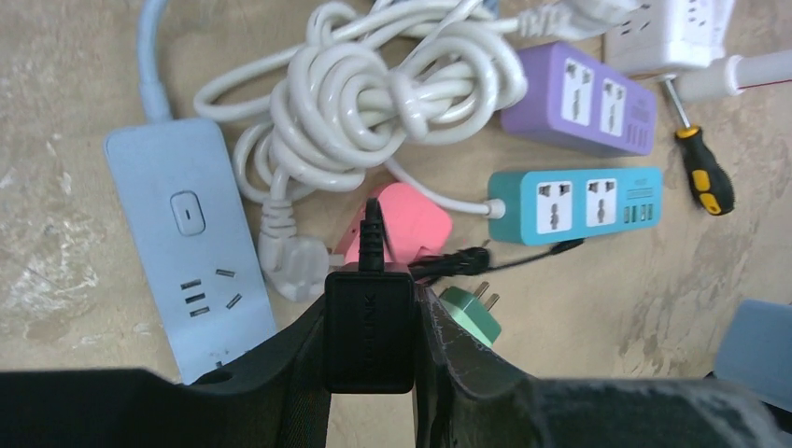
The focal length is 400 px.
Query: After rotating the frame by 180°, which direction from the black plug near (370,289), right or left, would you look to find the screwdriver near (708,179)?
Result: left
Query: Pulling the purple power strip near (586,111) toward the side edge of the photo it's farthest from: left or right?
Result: left
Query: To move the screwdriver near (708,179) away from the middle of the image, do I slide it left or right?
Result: right
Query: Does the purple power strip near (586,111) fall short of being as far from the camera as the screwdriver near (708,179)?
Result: yes
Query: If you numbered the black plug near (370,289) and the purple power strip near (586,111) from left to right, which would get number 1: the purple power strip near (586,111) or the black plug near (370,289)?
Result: the black plug
